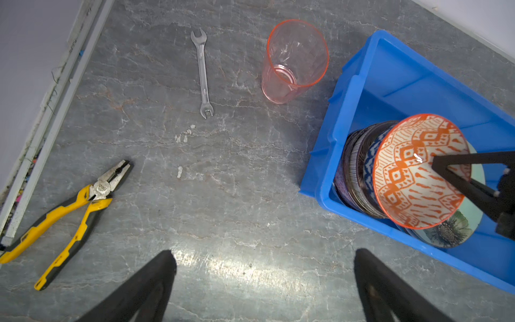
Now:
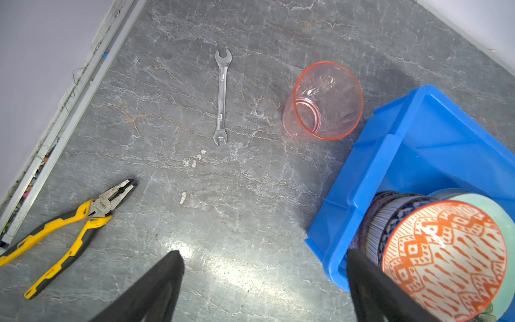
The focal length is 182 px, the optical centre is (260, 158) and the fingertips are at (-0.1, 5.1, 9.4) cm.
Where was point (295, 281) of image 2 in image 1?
[296, 233]
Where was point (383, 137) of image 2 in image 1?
[350, 80]
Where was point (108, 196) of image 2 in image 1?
[106, 177]
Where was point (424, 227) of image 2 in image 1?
[402, 153]
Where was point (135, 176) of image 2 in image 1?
[129, 157]
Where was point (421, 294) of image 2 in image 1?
[410, 209]
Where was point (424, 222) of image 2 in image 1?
[401, 148]
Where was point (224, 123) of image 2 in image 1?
[208, 97]
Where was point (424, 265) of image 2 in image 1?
[408, 186]
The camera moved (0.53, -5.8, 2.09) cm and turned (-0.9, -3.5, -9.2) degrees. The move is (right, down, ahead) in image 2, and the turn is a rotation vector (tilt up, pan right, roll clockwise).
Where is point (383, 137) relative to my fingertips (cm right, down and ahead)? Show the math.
Match in image 1: (350, 80)
Lens distortion: small
Without the rotation = (350, 80) rotated by (0.9, 3.5, 9.2) degrees = (377, 91)
Shift in y = 91 − 137 = -46 px
Pixels from centre = 91 − 158 = -67 px
Depth = (focal length × move down − pixels from centre × move ahead) / shift = (182 × (-5.8) − (-67) × 2.09) / (-46) = (-1055.6 − (-140.03)) / (-46) = -915.57 / (-46) = 19.9 cm
Right of the camera ≈ 13.5 cm
Down from the camera ≈ -2.1 cm
Offset = (right, down, depth) − fingertips = (13.5, -2.1, 19.9) − (-0.1, 5.1, 9.4) = (13.6, -7.2, 10.5) cm
Is that point where the fingertips would close? no
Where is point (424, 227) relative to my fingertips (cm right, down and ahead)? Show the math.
Match in image 1: (402, 153)
Lens distortion: small
Without the rotation = (402, 153) rotated by (0.9, 3.5, 9.2) degrees = (420, 175)
Shift in y = 175 − 227 = -52 px
Pixels from centre = 175 − 158 = 17 px
Depth = (focal length × move down − pixels from centre × move ahead) / shift = (182 × (-5.8) − 17 × 2.09) / (-52) = (-1055.6 − 35.53) / (-52) = -1091.13 / (-52) = 21.0 cm
Right of the camera ≈ 19.0 cm
Down from the camera ≈ 7.4 cm
Offset = (right, down, depth) − fingertips = (19.0, 7.4, 21.0) − (-0.1, 5.1, 9.4) = (19.1, 2.3, 11.6) cm
Is that point where the fingertips would close? no
